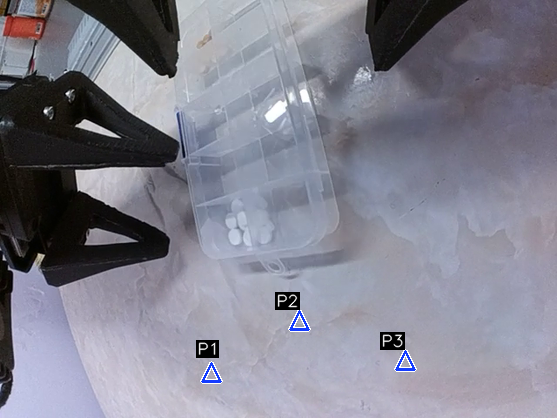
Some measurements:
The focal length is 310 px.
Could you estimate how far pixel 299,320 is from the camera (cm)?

About 13.8 cm.

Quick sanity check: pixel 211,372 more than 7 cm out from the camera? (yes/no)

yes

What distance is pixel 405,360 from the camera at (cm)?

I'd say 10.8 cm.

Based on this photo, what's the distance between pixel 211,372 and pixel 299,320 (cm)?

It comes to 9.3 cm.

